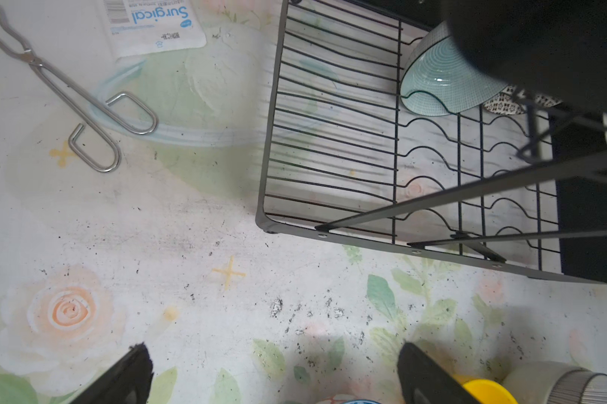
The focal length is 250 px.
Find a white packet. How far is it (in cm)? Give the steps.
Pixel: (146, 25)
Endpoints: (105, 29), (195, 17)
Span in pixels = √((195 - 105)² + (29 - 17)²) = 91 px
Real span ≈ 9.1 cm
Depth = focal length × real span / span in pixels = 250 × 9.1 / 91 = 25.0 cm
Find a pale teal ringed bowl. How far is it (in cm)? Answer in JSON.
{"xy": [438, 72], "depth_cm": 30.2}
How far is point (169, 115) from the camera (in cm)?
26.2
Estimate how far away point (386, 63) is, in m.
0.325
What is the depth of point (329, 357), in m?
0.266
